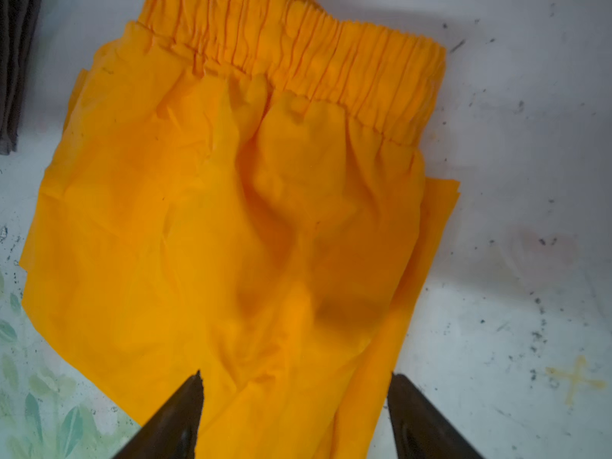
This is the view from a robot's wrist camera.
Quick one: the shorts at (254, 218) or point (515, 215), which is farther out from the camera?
Point (515, 215)
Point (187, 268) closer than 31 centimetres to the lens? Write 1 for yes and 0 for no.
1
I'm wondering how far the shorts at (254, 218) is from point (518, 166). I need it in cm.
15.2 centimetres
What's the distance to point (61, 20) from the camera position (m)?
0.239 metres
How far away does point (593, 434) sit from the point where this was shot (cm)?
14.2 centimetres
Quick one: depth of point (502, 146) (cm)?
15.5 centimetres
